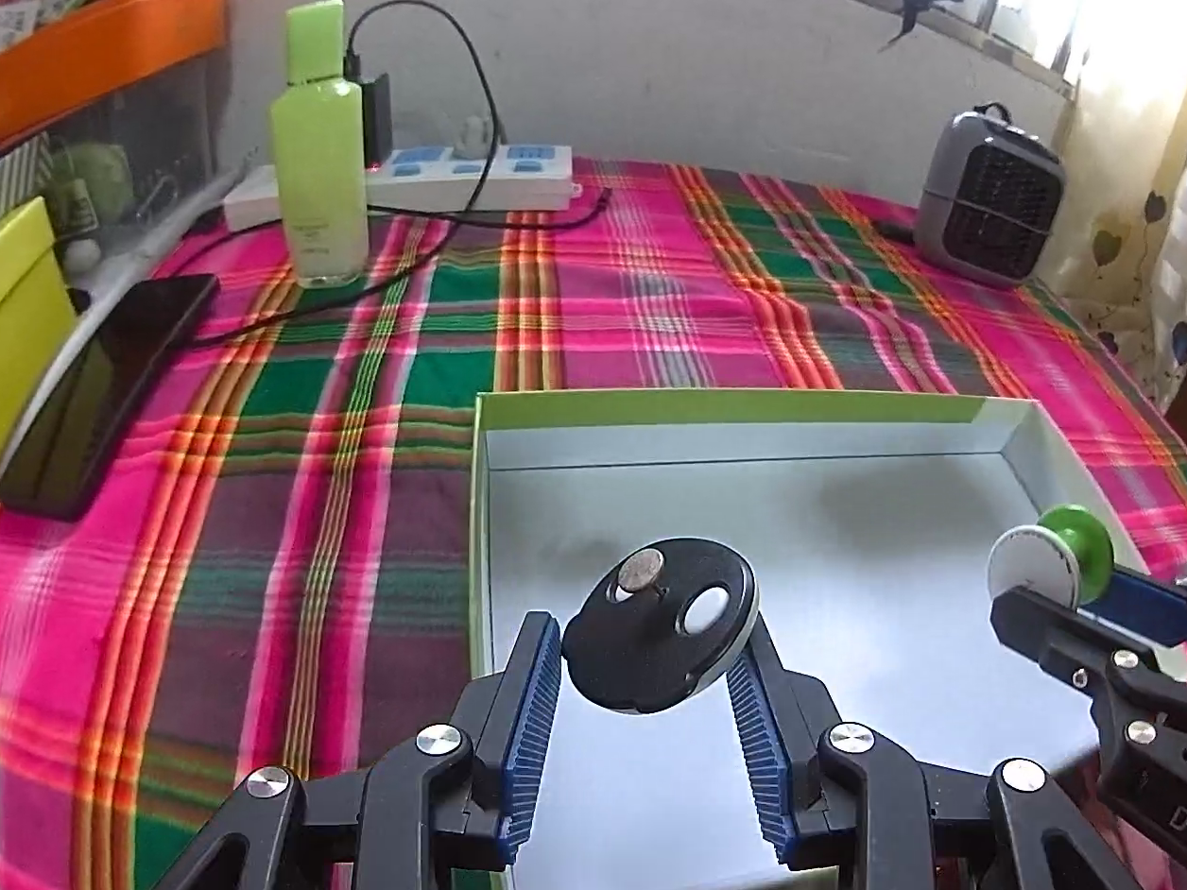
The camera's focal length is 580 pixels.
Q1. When rendering a z-buffer whose values increase with distance from the camera, which has the smaller value, the black round disc or the power strip?
A1. The black round disc

Q2. Photographed from the same distance, which would take up fewer pixels in the image, the grey heater or the black round disc?
A2. The black round disc

Q3. To decrease the gap between the power strip and the grey heater by moving only the power strip, do I sweep it right or left in the image?
A3. Right

Q4. If the grey heater were nudged slightly to the left from the camera's view, would the grey heater and the black round disc end up closer together or further apart?
A4. Closer together

Q5. Suppose a leash fixed at the camera lets a toy go as far as the green bottle @ (x=319, y=149) at most. Could the toy get to the black round disc?
A5. Yes

Q6. To crop away whatever lies beyond the power strip, on the side opposite the black round disc, which edge of the image would you trim, left or right?
A6. Left

